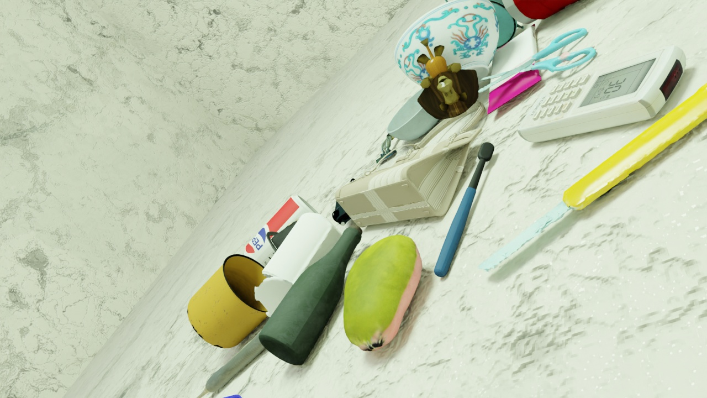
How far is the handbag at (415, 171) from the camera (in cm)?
62.0
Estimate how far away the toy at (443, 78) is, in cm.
61.3
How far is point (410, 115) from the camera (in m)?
0.749
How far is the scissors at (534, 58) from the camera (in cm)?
56.8
